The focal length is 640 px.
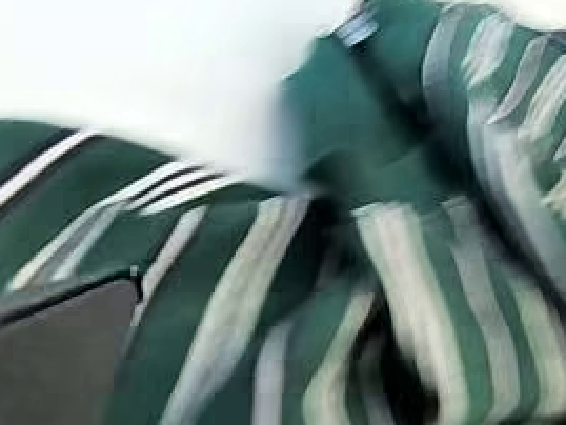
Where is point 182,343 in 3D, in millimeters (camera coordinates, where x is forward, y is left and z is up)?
(147, 21, -29)

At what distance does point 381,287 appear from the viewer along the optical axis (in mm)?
157

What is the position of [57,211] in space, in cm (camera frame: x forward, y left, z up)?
(15.9, 5.0, 0.0)

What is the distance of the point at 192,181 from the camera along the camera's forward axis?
0.18m

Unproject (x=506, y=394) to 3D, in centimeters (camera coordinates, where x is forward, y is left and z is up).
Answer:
(15.2, -5.5, -4.5)

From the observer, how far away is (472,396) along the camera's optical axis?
14.9cm

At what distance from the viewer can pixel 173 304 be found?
15.2 centimetres

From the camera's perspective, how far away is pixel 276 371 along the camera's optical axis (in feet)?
0.48

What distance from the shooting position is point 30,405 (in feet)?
0.26

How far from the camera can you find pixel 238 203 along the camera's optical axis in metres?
0.17

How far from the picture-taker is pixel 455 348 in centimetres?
15.2

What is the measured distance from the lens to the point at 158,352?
0.14 metres
